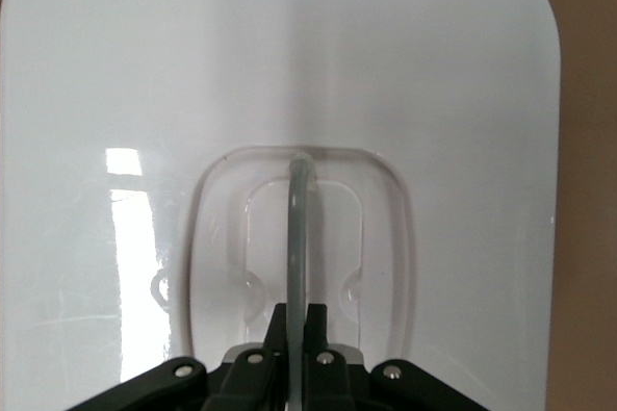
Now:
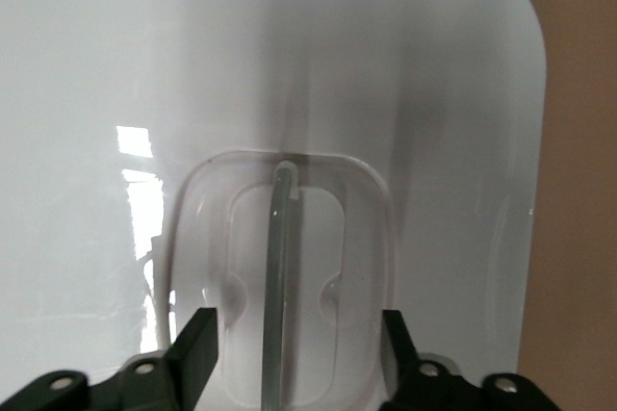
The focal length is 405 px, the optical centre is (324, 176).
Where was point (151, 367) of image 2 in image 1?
on the gripper
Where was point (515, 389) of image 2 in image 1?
on the gripper
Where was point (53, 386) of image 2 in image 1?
on the gripper
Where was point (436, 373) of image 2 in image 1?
on the gripper
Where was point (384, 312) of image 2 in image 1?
on the gripper
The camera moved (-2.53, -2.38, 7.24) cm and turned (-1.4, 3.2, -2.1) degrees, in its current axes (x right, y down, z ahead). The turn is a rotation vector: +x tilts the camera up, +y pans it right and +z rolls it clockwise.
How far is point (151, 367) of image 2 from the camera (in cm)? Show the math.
In image 1: it moves with the camera, so can't triangulate
Depth ≈ 11.1 cm
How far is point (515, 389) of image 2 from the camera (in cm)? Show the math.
In image 1: it moves with the camera, so can't triangulate
Depth ≈ 10.1 cm
